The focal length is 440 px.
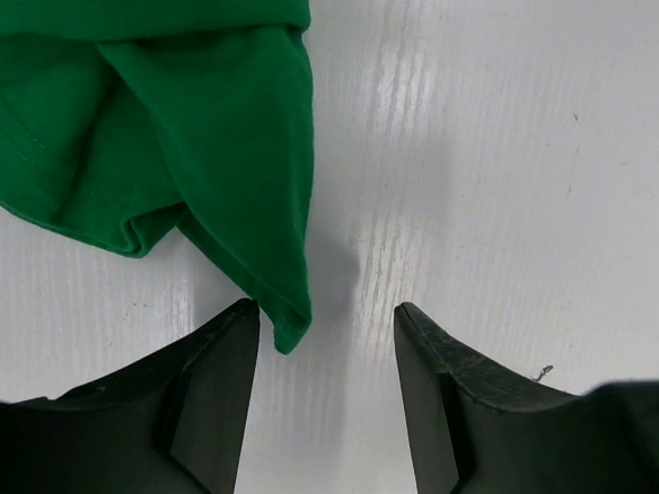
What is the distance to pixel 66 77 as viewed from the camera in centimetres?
12.9

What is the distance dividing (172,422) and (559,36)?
0.188 m

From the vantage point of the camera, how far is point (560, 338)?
196mm

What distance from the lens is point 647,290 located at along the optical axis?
19.8 cm

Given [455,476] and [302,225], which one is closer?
[455,476]

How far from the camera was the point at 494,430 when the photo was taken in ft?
0.155

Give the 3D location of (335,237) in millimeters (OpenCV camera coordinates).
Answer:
(2, -4, 172)

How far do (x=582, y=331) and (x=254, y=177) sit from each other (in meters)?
0.168

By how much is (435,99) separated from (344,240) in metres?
0.064

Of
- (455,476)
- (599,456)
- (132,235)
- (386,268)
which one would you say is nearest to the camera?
(599,456)

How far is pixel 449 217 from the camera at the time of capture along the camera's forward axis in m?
0.178

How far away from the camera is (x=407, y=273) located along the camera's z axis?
179mm

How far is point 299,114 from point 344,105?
4.0cm

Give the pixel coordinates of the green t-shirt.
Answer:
(282, 308)

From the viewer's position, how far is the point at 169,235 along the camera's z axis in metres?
0.163

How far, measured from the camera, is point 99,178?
0.144 m

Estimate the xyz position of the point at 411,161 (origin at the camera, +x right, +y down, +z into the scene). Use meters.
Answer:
(0.032, -0.033, 0.171)

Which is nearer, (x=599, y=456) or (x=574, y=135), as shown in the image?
(x=599, y=456)
